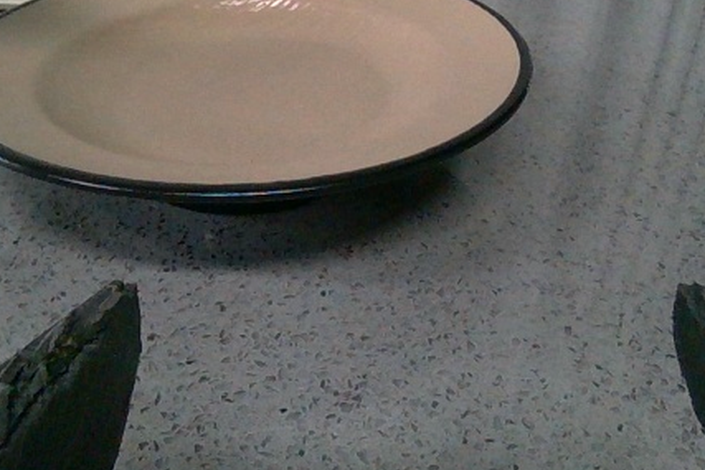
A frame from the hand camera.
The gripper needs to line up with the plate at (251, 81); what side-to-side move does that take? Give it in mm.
48 mm to the left

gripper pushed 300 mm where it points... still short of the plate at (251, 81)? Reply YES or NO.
NO

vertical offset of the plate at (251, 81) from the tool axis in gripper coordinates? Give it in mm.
50 mm down

